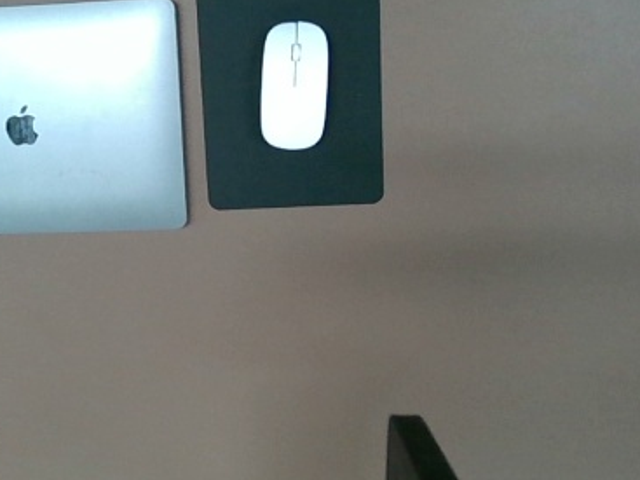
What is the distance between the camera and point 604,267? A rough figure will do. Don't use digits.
Six hundred eighty millimetres.
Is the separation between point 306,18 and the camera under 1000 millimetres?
Yep.
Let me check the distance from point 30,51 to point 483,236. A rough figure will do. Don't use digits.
Four hundred fifty-seven millimetres.
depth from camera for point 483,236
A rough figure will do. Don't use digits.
Six hundred sixty-four millimetres.
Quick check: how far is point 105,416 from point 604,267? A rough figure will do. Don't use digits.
Five hundred nine millimetres.
